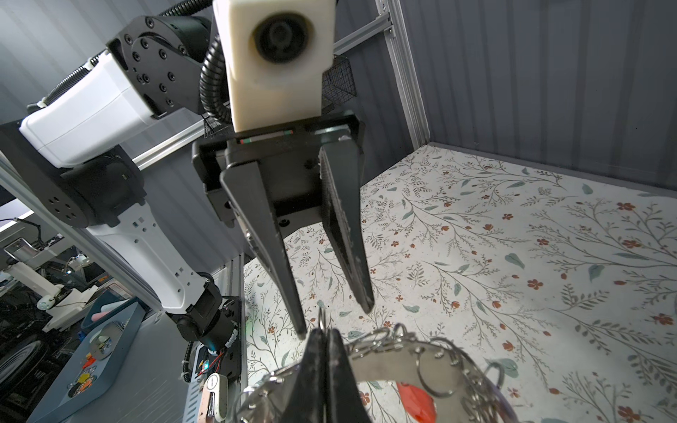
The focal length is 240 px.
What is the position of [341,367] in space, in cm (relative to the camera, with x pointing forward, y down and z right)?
(7.2, 4.6, 0.5)

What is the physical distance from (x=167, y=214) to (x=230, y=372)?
46.3 centimetres

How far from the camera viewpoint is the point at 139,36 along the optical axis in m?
0.18

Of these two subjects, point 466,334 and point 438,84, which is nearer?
point 466,334

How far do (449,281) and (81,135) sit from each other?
20.84 inches

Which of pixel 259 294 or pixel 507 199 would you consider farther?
pixel 259 294

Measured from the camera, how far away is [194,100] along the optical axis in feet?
0.62

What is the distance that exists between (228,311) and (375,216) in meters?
0.43

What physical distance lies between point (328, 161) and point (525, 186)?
0.54 m

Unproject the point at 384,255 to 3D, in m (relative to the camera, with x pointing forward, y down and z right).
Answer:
(0.513, 0.099, 0.127)

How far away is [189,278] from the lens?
0.43 m

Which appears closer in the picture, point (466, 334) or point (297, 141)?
point (297, 141)

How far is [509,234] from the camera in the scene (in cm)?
41.8

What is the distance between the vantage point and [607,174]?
17.37 inches

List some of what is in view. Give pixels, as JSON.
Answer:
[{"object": "keyring", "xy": [388, 366]}, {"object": "small split ring", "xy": [322, 318]}]

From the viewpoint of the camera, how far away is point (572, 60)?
404 millimetres

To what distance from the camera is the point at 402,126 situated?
2.755 feet

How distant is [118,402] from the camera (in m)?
0.52
